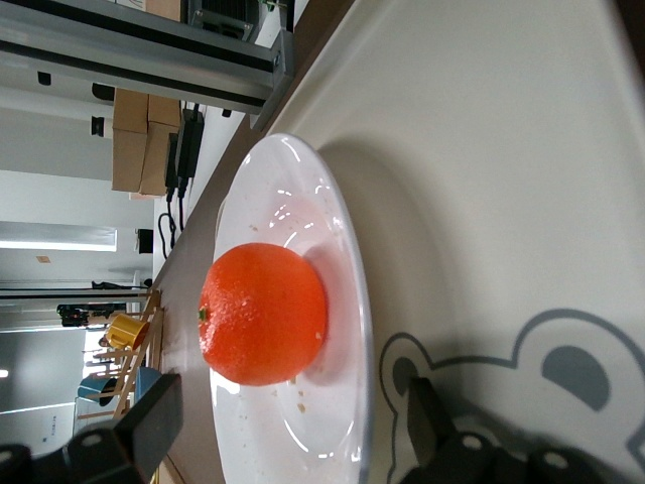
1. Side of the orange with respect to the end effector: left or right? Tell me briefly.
Going by the photo, left.
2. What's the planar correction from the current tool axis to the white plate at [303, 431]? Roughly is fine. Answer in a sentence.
It's 1 mm left and 55 mm down.
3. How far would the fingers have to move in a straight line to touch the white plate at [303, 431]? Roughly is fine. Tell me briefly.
Looks like 78 mm.
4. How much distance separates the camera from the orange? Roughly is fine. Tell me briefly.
Roughly 178 mm.
